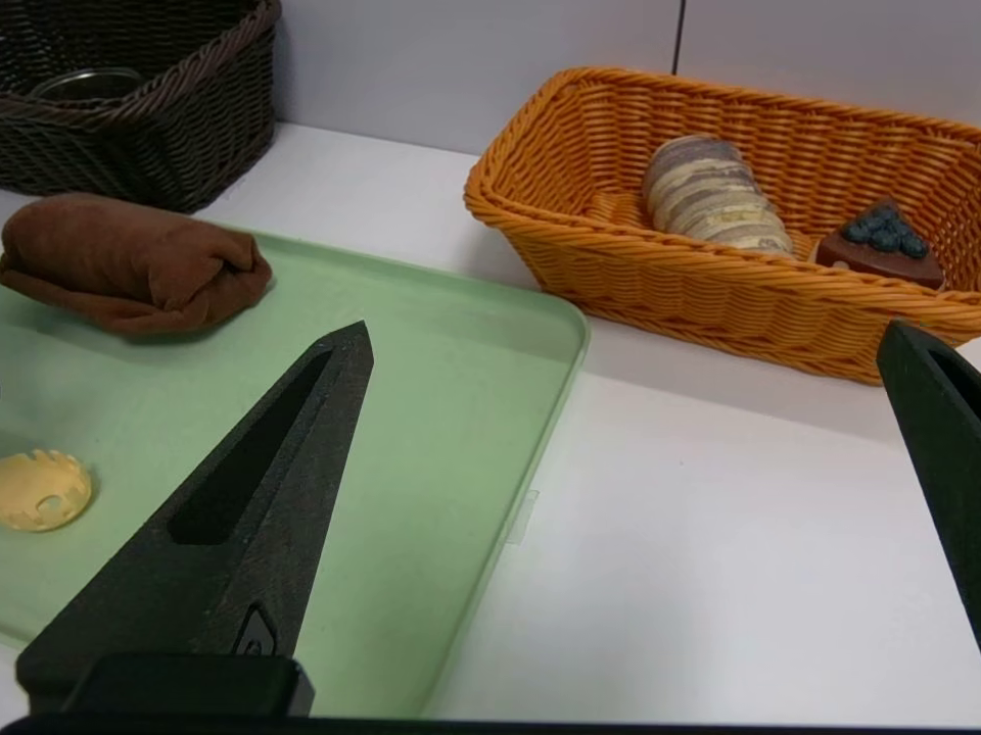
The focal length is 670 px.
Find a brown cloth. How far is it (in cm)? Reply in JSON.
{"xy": [153, 272], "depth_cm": 35.3}
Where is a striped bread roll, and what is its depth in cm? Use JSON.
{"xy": [707, 205], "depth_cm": 40.0}
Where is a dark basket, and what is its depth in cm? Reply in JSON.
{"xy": [153, 146], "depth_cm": 42.7}
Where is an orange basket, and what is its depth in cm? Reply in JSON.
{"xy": [771, 307], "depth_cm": 34.5}
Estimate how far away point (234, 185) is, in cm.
52.2
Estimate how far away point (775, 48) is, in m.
0.43
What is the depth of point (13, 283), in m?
0.37
